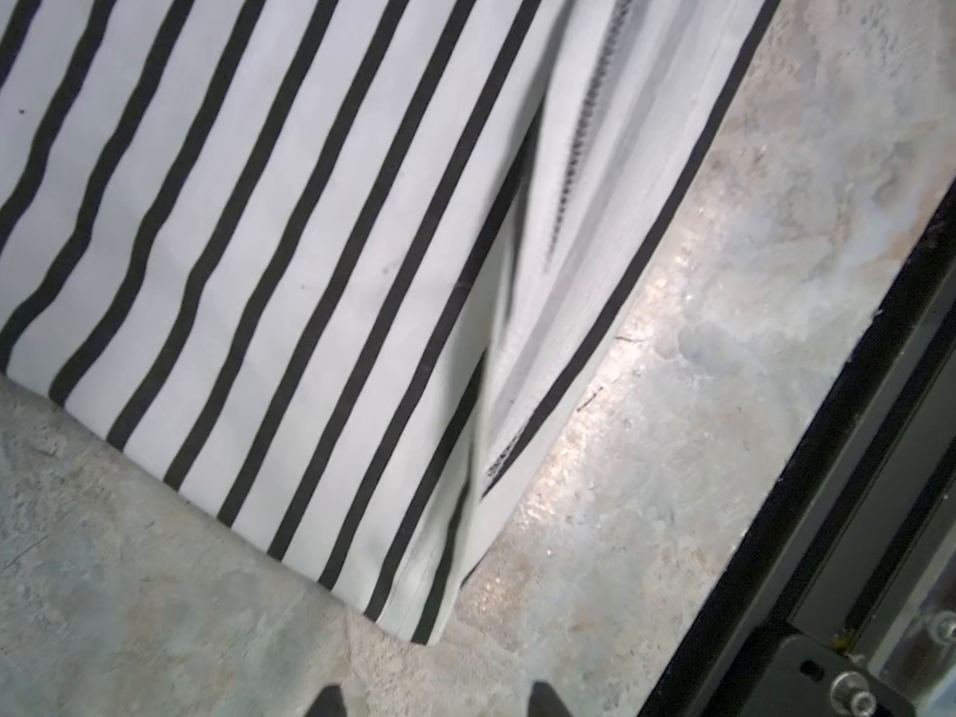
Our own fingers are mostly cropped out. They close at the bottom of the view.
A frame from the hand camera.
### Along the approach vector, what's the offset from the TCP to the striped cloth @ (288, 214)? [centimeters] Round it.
approx. 11 cm

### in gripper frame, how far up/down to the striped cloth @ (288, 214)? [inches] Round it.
3 in up

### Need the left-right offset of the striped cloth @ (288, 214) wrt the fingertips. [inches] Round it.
2 in to the left

